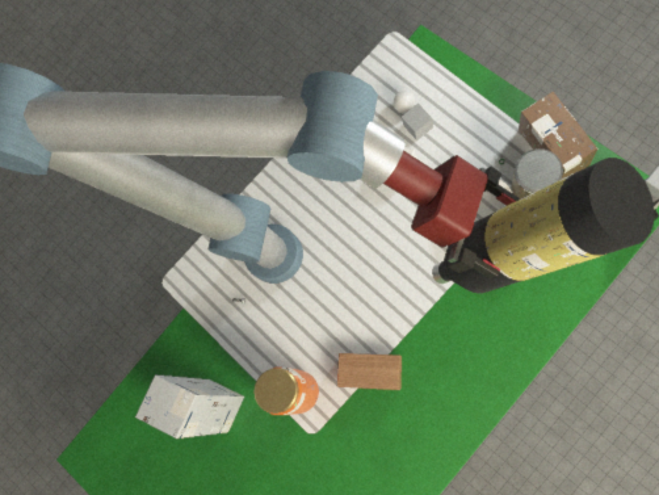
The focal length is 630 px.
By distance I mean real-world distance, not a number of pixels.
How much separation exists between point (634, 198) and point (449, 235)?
0.187 meters

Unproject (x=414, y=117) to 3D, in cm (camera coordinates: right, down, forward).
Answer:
(15.1, -22.9, 112.1)

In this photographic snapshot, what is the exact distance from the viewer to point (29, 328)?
6.921 ft

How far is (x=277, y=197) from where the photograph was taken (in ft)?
3.887

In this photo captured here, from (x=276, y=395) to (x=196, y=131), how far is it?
1.542 ft

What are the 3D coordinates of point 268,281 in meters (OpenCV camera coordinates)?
(-0.109, 0.062, 1.125)

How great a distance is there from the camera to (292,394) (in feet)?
3.123

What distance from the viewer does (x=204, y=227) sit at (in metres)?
0.894

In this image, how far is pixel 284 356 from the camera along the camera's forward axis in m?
1.108

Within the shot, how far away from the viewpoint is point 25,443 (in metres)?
2.015

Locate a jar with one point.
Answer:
(286, 391)

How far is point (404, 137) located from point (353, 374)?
1.455 feet

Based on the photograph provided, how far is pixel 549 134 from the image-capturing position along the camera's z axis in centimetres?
102.4

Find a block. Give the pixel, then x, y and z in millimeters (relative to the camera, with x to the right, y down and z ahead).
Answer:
(418, 121), at (157, -222, 1117)

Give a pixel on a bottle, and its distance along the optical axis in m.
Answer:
(558, 226), 0.606 m

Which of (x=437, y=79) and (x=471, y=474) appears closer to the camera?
(x=437, y=79)

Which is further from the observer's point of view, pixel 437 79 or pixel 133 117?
pixel 437 79

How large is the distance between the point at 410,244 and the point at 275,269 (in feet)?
0.799

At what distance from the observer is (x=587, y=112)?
1868 mm

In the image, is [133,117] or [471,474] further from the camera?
[471,474]

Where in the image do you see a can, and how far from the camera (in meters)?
(536, 172), 0.976 meters
